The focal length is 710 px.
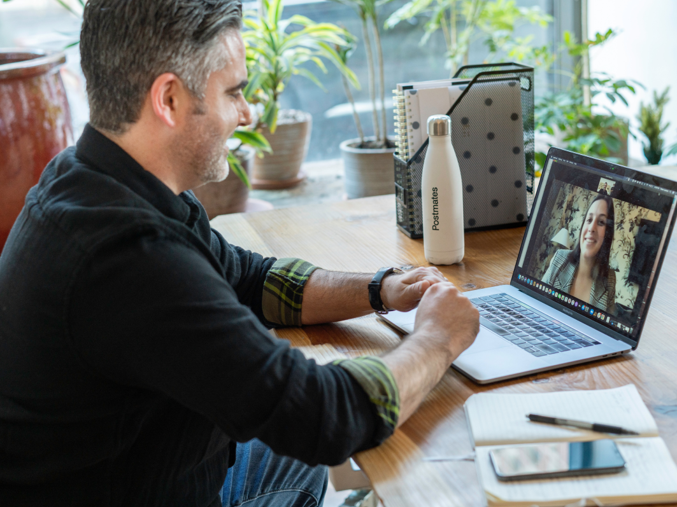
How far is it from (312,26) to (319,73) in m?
0.43

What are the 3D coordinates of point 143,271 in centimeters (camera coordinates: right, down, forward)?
(-21, 2, 77)

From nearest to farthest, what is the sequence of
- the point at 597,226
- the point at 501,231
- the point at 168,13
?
the point at 168,13
the point at 597,226
the point at 501,231

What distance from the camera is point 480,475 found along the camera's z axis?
0.73 meters

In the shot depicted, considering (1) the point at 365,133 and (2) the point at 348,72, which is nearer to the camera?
(2) the point at 348,72

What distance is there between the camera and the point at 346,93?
10.9 ft

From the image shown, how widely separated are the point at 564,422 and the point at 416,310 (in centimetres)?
36

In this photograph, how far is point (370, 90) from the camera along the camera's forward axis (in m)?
3.18

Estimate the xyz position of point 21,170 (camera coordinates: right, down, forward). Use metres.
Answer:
(-0.89, -0.24, 2.01)

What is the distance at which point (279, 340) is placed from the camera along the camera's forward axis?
815 millimetres

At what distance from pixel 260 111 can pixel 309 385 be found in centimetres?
242

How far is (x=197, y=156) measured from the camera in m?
0.97

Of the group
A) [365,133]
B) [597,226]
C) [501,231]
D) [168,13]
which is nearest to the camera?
[168,13]

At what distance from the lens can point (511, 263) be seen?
4.40ft

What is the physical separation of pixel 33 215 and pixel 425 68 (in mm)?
2737

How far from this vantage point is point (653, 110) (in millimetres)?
2784

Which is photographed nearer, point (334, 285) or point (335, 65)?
point (334, 285)

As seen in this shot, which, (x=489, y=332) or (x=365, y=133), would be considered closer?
(x=489, y=332)

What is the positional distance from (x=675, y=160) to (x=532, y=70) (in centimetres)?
189

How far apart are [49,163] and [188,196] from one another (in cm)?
21

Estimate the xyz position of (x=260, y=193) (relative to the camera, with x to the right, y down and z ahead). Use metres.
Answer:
(-0.36, -0.27, 3.26)

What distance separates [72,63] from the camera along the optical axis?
3024 millimetres

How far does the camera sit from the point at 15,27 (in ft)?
9.59
